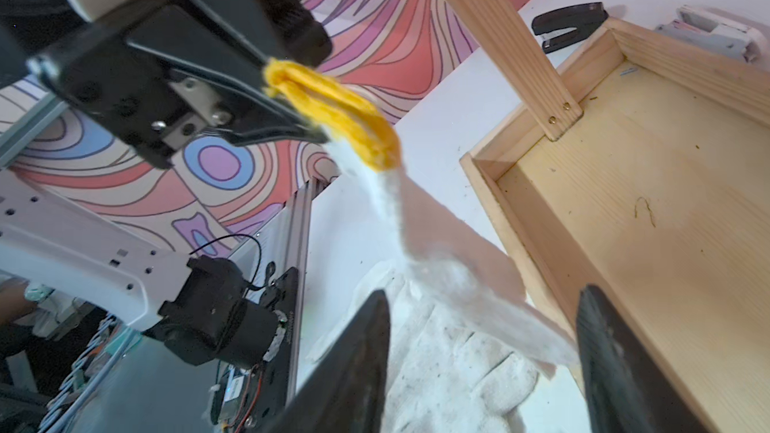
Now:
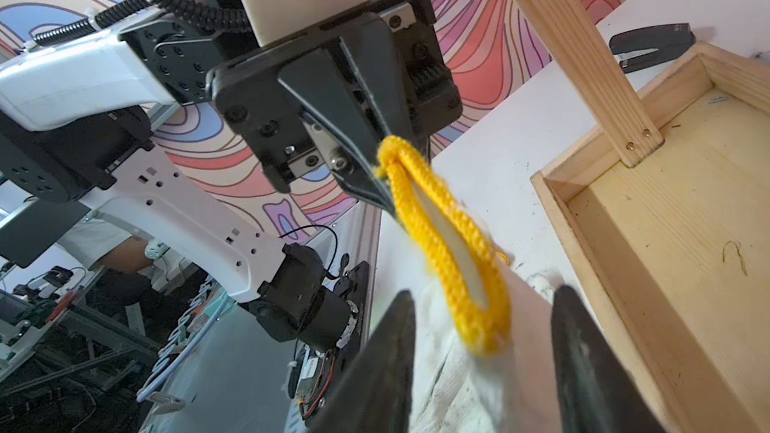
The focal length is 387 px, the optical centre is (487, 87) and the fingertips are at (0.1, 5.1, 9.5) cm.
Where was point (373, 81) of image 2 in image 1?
[238, 23]
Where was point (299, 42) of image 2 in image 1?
[138, 6]
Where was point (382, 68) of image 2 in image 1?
[244, 12]
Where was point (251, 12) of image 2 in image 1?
out of view
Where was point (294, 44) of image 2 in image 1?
[133, 9]
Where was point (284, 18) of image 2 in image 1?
out of view
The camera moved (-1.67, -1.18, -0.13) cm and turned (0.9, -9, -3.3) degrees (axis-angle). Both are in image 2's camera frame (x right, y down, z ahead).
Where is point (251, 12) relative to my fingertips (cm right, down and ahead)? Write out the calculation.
In image 1: out of view, so can't triangulate
Depth by eye ≈ 15.8 cm
Right of the camera ≈ -9.6 cm
Down from the camera ≈ -2.8 cm
Offset = (right, down, depth) − fingertips = (-9.6, -2.8, 15.8) − (0.1, 5.1, 9.5) = (-9.7, -7.9, 6.3) cm
Between the fingers? no
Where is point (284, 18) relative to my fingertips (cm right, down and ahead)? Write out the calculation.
In image 1: out of view, so can't triangulate
Depth by eye ≈ 16.7 cm
Right of the camera ≈ -8.8 cm
Down from the camera ≈ -2.8 cm
Offset = (right, down, depth) − fingertips = (-8.8, -2.8, 16.7) − (0.1, 5.1, 9.5) = (-8.9, -7.9, 7.2) cm
Between the fingers? no
